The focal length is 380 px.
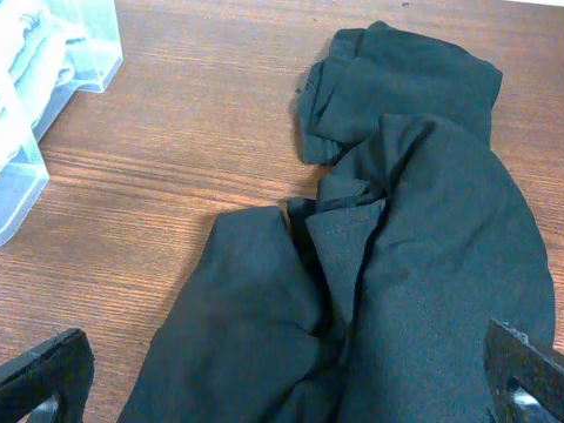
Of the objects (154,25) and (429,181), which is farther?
(154,25)

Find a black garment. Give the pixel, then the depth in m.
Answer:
(405, 235), 0.199 m

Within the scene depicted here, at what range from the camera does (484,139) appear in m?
0.306

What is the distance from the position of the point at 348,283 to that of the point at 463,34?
0.405 metres

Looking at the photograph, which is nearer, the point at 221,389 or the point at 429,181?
the point at 221,389

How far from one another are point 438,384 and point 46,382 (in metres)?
0.144

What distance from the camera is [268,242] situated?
0.229 meters

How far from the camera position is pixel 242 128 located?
321 mm

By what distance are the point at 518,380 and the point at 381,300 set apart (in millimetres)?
101

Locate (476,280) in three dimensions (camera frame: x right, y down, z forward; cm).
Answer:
(9.8, 3.5, 19.4)

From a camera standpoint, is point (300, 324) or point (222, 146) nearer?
point (300, 324)

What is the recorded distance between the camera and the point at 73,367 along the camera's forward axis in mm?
79

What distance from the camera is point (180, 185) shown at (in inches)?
10.96

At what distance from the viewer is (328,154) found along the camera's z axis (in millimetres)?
297

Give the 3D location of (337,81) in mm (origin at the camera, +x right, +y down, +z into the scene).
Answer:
(46, -108, 318)

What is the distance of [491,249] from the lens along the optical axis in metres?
0.205

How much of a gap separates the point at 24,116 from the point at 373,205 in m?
0.234

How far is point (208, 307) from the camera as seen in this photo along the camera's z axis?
0.209 metres
